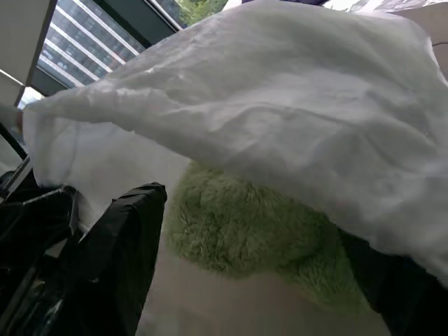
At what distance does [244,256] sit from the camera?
113 mm

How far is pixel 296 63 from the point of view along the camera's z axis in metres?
0.117

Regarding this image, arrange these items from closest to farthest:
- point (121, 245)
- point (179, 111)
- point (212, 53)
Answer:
point (121, 245) → point (179, 111) → point (212, 53)

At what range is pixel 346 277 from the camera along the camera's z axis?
95mm

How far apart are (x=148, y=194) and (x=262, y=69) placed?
64 mm

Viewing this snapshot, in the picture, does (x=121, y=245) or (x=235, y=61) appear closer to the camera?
(x=121, y=245)

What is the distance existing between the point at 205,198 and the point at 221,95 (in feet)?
0.127

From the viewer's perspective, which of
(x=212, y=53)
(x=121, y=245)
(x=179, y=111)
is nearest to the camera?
(x=121, y=245)

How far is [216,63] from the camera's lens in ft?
0.345

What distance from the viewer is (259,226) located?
102 mm

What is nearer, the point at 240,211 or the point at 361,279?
the point at 361,279

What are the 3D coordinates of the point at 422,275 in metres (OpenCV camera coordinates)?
(0.045, 0.024, 0.061)

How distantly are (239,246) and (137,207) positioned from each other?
47mm

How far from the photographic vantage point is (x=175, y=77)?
0.329 ft

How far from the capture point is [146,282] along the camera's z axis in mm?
77

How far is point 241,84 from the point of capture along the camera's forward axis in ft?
0.317

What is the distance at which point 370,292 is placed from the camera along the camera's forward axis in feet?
0.231

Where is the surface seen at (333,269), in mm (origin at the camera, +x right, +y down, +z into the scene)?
(40, 37, 98)

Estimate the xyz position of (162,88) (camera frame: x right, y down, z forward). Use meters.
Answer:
(-0.020, -0.028, 0.096)

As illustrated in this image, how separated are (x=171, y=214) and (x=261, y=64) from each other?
0.070 meters

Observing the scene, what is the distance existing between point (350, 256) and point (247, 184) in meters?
0.040

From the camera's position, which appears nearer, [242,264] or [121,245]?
[121,245]

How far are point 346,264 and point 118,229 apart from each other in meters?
0.078
